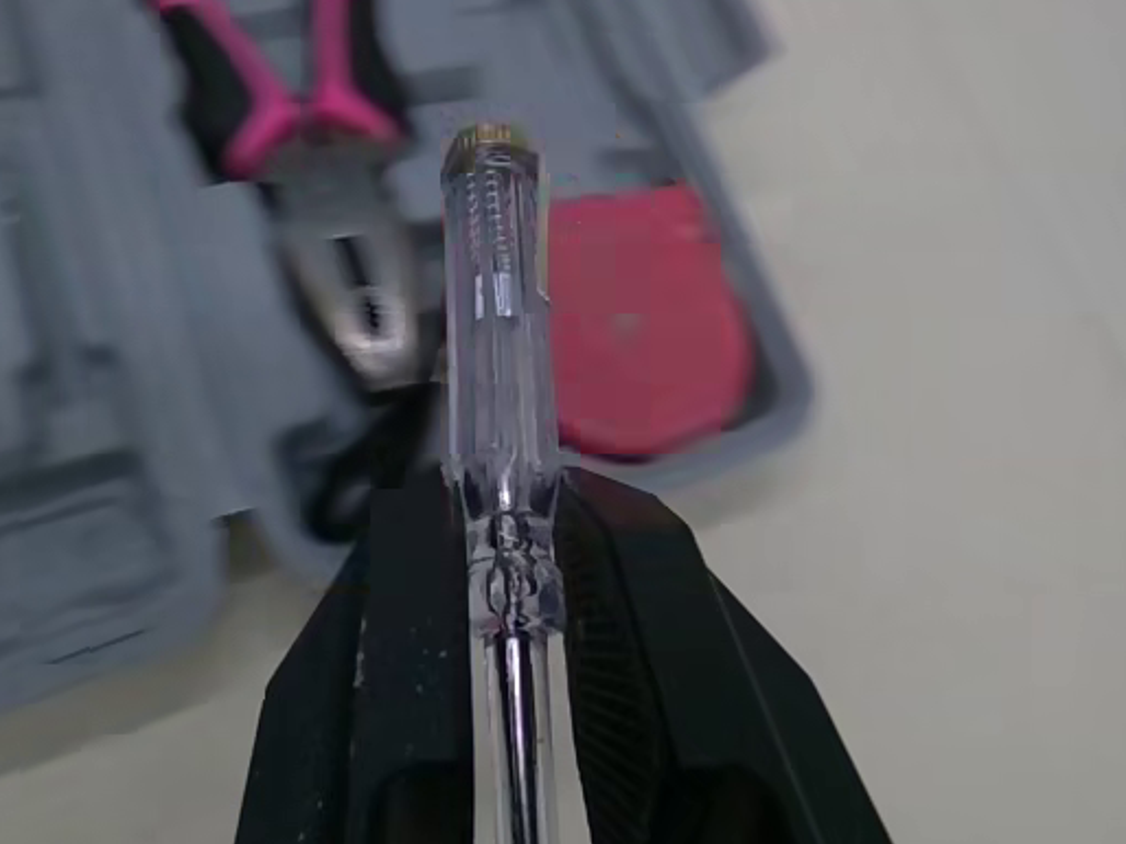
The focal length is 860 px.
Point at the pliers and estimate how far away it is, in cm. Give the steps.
Location: (316, 154)
Opposite edges: (200, 156), (405, 101)
Size in pixels = sqrt((405 - 200)**2 + (156 - 101)**2) = 212 px
Actual size ~ 4.5 cm
Depth = focal length * actual size / size in pixels = 860 * 4.5 / 212 = 18.3 cm
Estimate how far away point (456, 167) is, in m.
0.117
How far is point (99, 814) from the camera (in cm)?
14.5
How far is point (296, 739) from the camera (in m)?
0.061
